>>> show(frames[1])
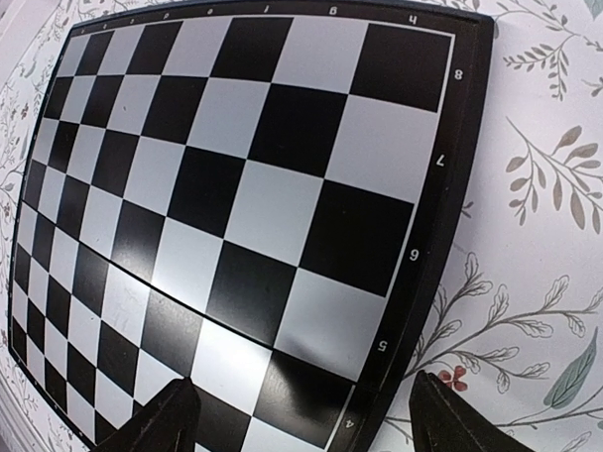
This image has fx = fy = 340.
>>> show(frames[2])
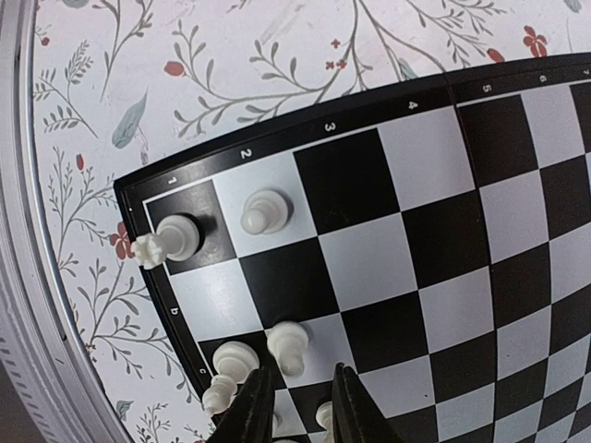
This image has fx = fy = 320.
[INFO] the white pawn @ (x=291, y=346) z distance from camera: 4.5 inches.
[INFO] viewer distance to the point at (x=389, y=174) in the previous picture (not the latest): 4.5 inches.
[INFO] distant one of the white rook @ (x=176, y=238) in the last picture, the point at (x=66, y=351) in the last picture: The point at (x=66, y=351) in the last picture.
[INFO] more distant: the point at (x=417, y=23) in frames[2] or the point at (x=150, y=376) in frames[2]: The point at (x=150, y=376) in frames[2].
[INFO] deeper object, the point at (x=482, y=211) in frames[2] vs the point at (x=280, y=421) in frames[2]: The point at (x=280, y=421) in frames[2].
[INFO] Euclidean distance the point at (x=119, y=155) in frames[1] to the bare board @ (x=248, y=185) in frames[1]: 3.3 inches.
